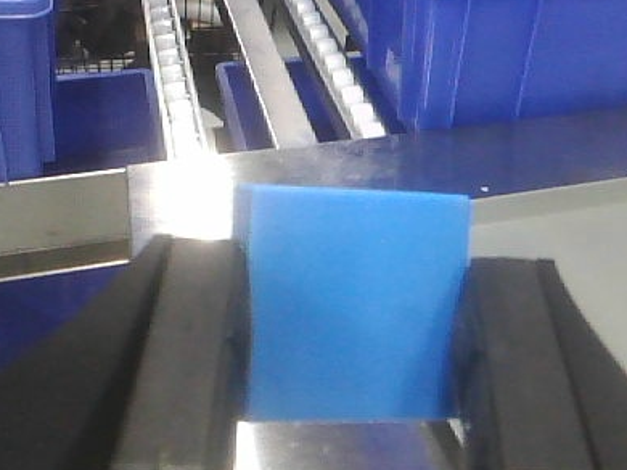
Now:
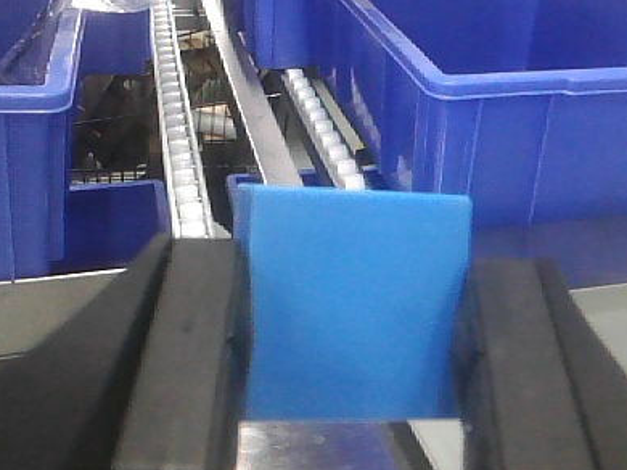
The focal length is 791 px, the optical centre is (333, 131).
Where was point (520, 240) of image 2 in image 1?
[506, 136]
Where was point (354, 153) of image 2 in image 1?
[341, 44]
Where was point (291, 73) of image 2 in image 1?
out of view
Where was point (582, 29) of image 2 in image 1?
out of view
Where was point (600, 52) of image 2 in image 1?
out of view
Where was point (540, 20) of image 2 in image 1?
out of view
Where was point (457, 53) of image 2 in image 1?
out of view
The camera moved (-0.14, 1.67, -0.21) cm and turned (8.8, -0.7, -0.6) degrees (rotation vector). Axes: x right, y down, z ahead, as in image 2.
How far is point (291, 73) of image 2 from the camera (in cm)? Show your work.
Same point in image 1: out of view, so can't triangulate
Depth by eye ≈ 111.6 cm
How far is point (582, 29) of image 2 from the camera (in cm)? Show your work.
Same point in image 1: out of view, so can't triangulate
Depth by eye ≈ 99.4 cm
